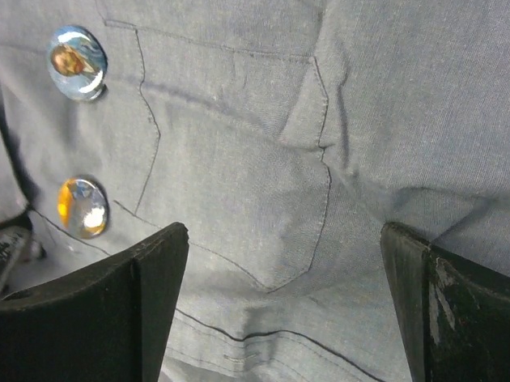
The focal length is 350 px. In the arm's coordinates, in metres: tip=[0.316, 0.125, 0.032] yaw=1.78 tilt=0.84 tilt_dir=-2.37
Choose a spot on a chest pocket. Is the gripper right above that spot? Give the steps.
Chest pocket: at (237, 183)
Going straight down, the gripper lands at: (297, 222)
Offset right in the image ~ -0.035 m
Offset up in the image ~ 0.016 m
Image right, in the arm's axes = (cos(yaw), sin(yaw)) = (cos(1.78), sin(1.78)) = (-0.208, 0.978)
Image up, in the arm's axes = (-sin(yaw), cos(yaw)) = (-0.978, -0.208)
Move = offset right * image right + offset up * image up = -0.035 * (-0.208, 0.978) + 0.016 * (-0.978, -0.208) = (-0.008, -0.038) m
Goal = tip + move = (0.316, 0.125) + (-0.008, -0.038) = (0.308, 0.087) m
Length of the move = sqrt((-0.008)**2 + (-0.038)**2) = 0.039 m
Lined up (within 0.02 m)? 0.039 >= 0.02, so no
